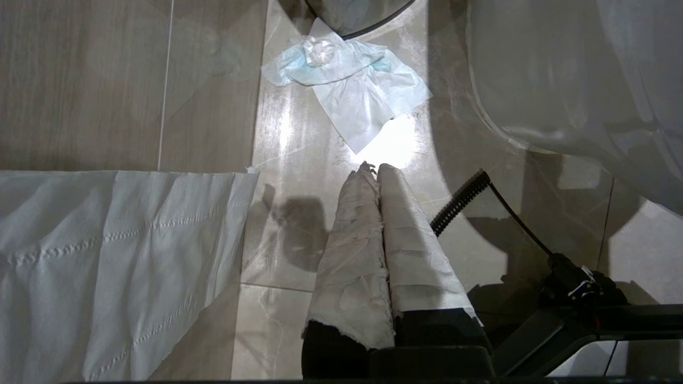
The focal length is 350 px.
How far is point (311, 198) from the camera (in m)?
0.590
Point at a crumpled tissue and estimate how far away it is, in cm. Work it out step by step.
Position in the image: (351, 91)
Endpoints: (303, 43), (392, 118)
Apparent size = √((392 − 303)² + (118 − 43)²) = 116 px
Physical size ≈ 19.1 cm
Distance = focal length × physical size / apparent size = 350 × 19.1 / 116 = 57.6 cm
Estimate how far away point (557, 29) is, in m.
0.344
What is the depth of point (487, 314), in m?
0.597
